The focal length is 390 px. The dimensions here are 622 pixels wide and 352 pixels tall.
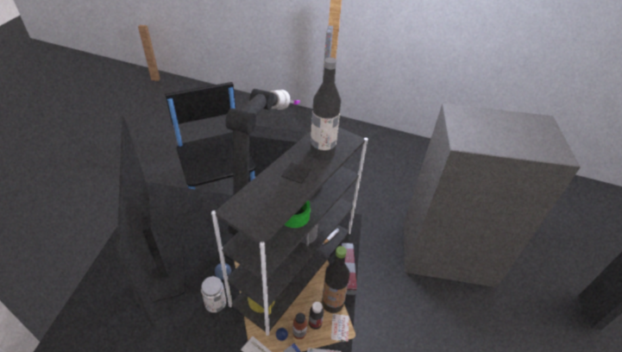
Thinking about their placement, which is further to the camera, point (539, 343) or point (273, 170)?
point (539, 343)

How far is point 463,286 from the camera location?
7.993 ft

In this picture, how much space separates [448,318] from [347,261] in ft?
3.920

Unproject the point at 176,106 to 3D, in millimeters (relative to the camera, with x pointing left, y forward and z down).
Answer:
(836, 2375, -431)

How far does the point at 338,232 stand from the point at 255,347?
0.533 metres

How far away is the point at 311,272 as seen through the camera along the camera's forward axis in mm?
1411

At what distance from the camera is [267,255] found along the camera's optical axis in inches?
42.66

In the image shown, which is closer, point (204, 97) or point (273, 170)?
point (273, 170)

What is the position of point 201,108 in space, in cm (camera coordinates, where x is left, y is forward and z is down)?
(70.2, 245.6, -43.3)

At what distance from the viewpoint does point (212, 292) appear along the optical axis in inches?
48.02

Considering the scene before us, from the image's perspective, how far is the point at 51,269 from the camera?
236.1cm

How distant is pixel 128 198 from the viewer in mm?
1074

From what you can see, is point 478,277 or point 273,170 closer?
point 273,170

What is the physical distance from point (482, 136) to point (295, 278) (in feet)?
3.743

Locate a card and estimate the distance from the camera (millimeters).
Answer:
[256, 351], 1209 millimeters

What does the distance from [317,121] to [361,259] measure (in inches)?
65.28

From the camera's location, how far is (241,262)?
1.063 metres

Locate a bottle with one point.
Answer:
(325, 115)

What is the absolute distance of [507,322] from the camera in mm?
2286
